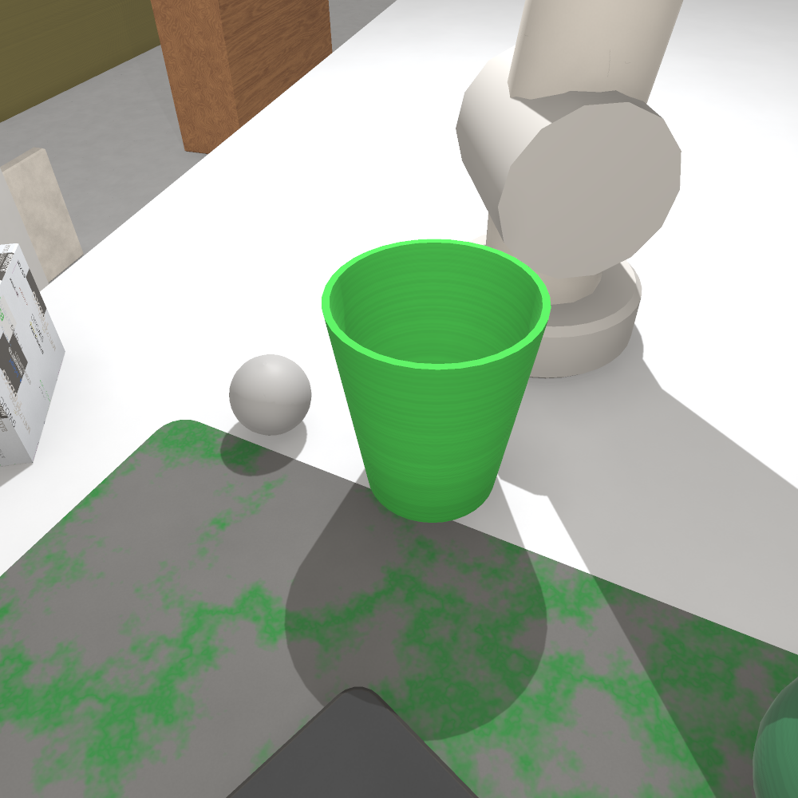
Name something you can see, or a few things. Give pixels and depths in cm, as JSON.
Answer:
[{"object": "ball", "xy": [270, 394], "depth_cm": 32.1}]

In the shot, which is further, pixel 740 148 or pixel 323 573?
pixel 740 148

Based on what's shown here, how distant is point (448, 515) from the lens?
11.92 inches

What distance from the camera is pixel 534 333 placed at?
0.244 meters

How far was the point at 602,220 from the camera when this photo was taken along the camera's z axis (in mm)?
322

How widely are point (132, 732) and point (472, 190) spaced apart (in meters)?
0.441

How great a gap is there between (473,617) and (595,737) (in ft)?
0.196

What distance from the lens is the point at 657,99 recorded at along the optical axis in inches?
27.03

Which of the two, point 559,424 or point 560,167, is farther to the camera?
point 559,424

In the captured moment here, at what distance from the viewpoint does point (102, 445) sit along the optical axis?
13.59 inches

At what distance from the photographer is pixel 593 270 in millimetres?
341

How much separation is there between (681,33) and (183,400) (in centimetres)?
80.7

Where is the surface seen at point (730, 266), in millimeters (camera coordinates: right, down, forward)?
(220, -88, 459)

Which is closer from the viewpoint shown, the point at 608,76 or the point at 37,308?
the point at 608,76

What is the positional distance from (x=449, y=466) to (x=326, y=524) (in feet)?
0.223

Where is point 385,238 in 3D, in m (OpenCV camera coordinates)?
(-0.010, -0.114, 0.493)

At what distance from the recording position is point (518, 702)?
9.72 inches

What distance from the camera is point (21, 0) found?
2667mm
